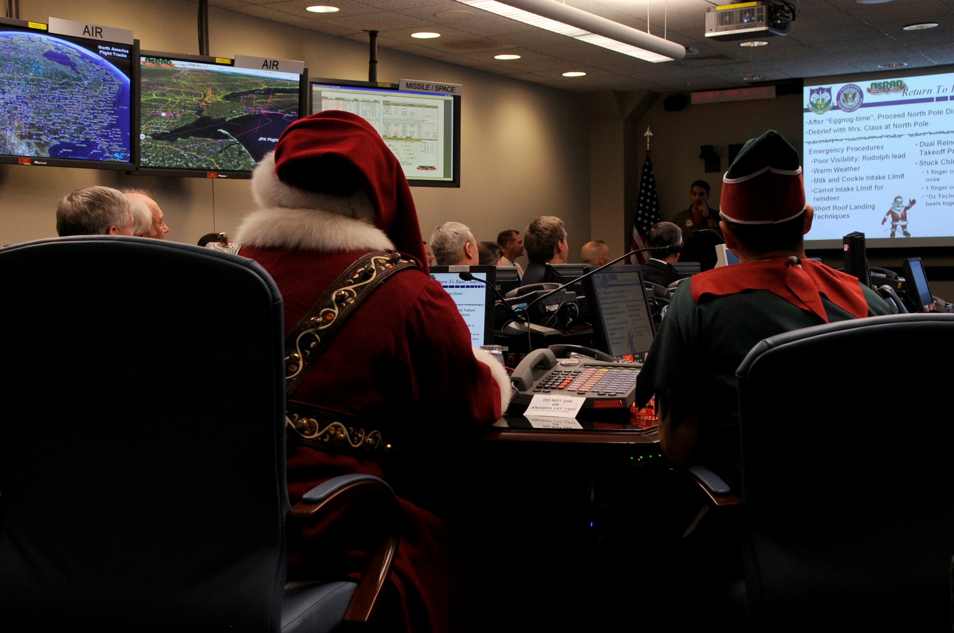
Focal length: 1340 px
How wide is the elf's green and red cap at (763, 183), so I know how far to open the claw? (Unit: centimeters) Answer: Around 19.6 cm, I'd say.
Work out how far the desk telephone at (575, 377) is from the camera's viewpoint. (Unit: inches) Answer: Estimated at 141.2 in.
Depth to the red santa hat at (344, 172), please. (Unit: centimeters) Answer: 308.0 cm.
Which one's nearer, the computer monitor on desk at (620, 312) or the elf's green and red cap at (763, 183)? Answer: The nearer one is the elf's green and red cap.
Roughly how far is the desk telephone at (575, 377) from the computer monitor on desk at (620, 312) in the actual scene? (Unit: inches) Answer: My estimate is 30.4 in.
